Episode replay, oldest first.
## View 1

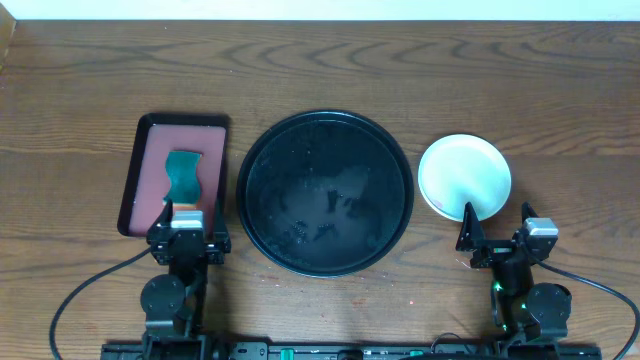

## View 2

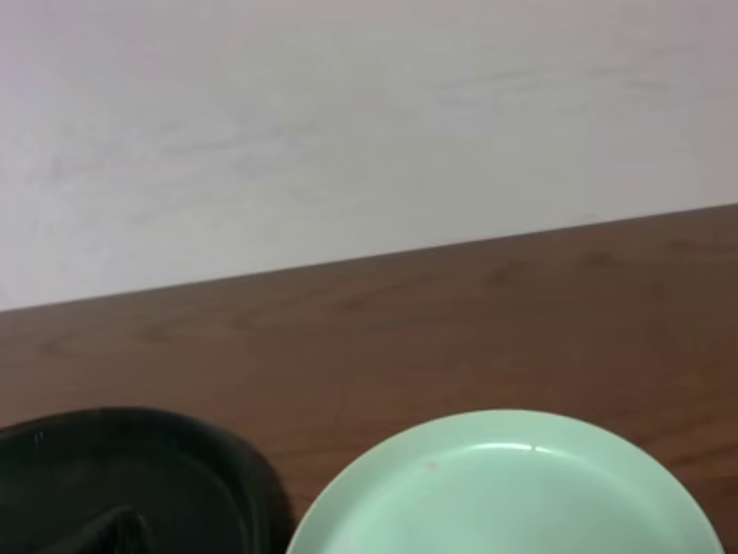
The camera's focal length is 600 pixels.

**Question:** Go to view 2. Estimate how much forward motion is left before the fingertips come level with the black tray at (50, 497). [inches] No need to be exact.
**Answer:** 9 inches ahead.

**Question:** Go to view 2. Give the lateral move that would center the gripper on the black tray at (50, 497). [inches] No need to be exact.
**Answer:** Best guess: 10 inches to the left.

